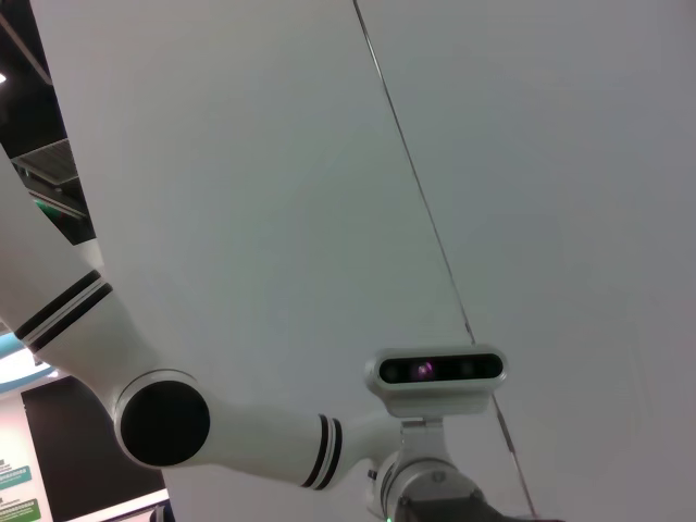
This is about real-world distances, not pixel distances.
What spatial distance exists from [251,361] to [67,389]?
68.42 inches

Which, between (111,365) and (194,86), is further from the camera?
(194,86)

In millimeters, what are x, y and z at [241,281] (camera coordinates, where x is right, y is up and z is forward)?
(-131, -21, 759)

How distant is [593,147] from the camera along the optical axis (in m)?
0.742

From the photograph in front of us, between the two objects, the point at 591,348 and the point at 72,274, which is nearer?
the point at 72,274

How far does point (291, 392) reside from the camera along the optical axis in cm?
74.3

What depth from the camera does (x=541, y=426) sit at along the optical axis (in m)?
0.721

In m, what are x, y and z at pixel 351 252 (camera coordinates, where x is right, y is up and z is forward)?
(-0.004, 0.011, 0.752)

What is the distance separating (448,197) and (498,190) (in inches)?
2.22

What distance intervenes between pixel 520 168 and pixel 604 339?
0.691ft

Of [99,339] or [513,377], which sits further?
[513,377]

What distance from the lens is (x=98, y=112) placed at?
2.591 feet

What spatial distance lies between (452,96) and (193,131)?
0.306 metres

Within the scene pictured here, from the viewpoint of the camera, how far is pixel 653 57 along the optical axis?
29.32 inches

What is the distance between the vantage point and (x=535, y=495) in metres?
0.718

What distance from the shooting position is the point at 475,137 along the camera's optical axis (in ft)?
2.473

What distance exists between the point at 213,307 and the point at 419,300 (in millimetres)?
236

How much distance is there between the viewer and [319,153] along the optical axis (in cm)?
76.6

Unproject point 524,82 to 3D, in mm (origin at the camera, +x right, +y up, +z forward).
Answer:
(193, 206, 755)

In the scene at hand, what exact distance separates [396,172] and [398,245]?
85mm

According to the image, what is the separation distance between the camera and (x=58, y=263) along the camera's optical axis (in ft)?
1.432
